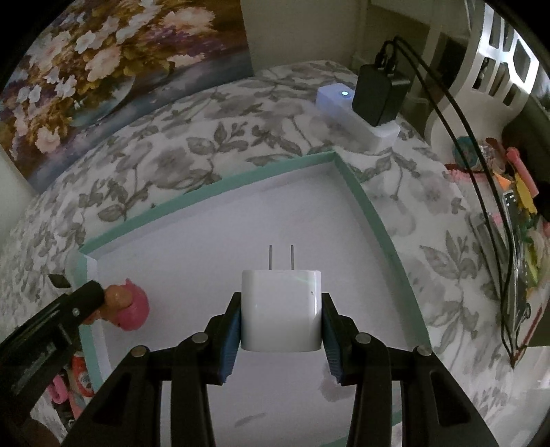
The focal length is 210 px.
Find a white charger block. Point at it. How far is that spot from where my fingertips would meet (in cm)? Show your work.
Where the fingertips would meet: at (280, 300), depth: about 12.9 cm
White charger block: at (279, 301), depth: about 9.7 cm
Forward = object depth - fingertip depth = 9.7 - 12.9 = -3.2 cm
Right of the fingertips: about -0.1 cm
Down from the fingertips: about -0.8 cm
Straight-line distance = sqrt(forward^2 + right^2 + down^2) = sqrt((-3.2)^2 + (-0.1)^2 + (-0.8)^2) = 3.3 cm
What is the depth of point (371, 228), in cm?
16.7
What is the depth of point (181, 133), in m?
0.238
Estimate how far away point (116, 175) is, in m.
0.224
